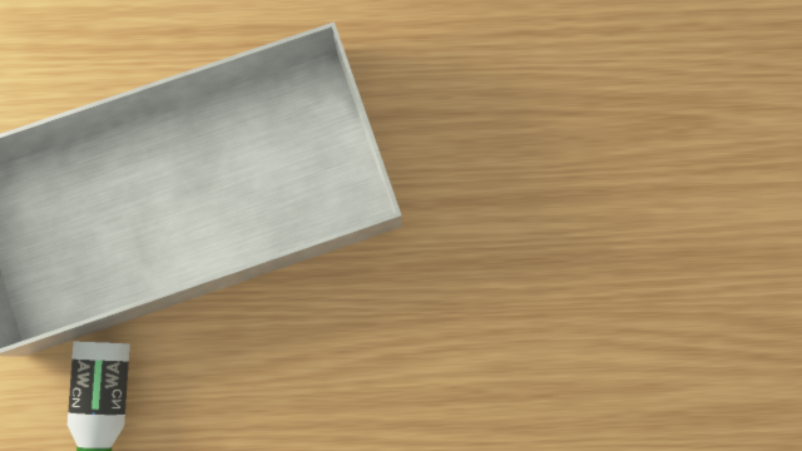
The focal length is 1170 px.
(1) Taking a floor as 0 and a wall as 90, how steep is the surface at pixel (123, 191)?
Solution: approximately 0 degrees
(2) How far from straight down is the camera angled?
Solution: approximately 7 degrees
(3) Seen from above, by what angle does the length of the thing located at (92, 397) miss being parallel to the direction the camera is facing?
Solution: approximately 3 degrees
